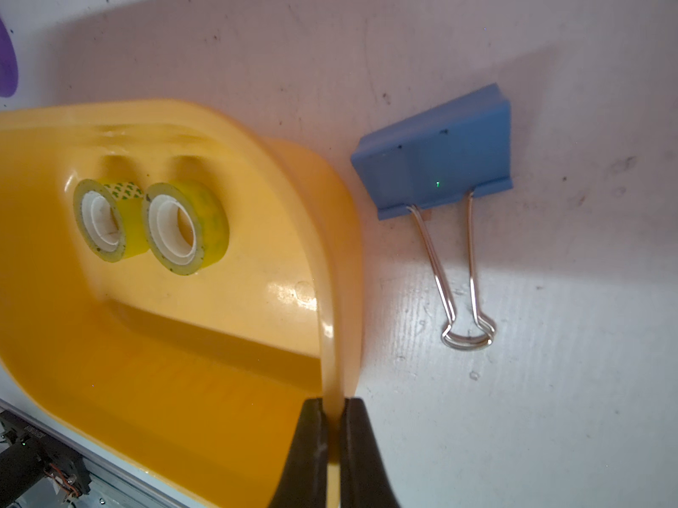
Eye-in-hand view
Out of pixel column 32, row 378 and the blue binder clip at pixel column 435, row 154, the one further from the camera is pixel column 32, row 378.
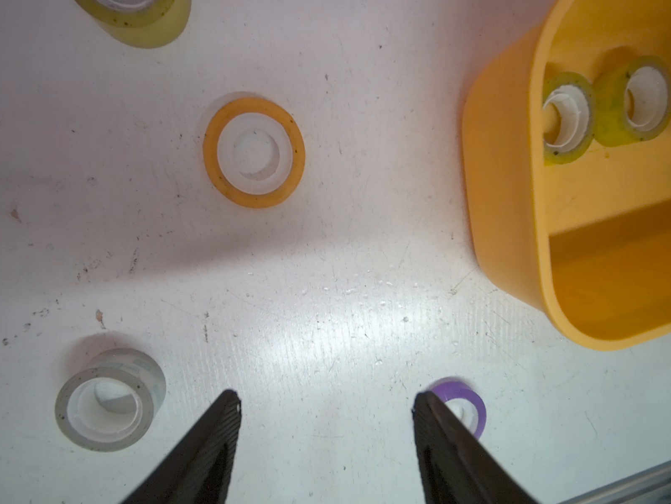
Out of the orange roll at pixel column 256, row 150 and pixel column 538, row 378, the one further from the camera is pixel column 538, row 378.
